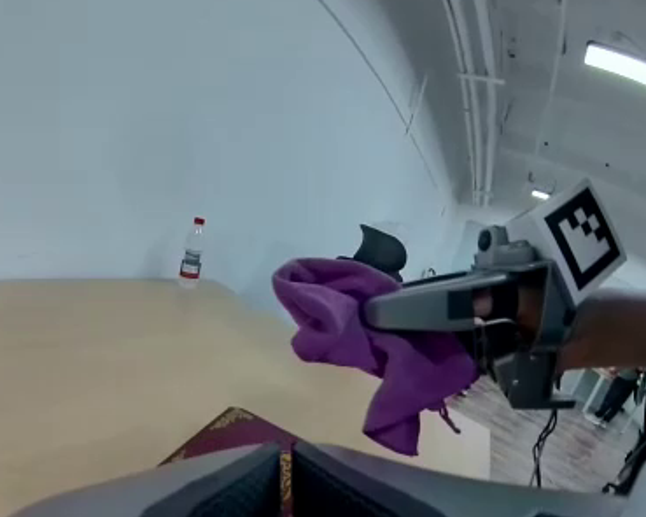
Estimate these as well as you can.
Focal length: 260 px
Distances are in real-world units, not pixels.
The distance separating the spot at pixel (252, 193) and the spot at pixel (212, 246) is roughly 11.0 in.
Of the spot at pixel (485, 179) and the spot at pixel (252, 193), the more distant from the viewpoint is the spot at pixel (485, 179).
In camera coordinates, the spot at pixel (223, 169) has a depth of 36.8 in.
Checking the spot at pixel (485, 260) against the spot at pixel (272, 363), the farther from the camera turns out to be the spot at pixel (272, 363).
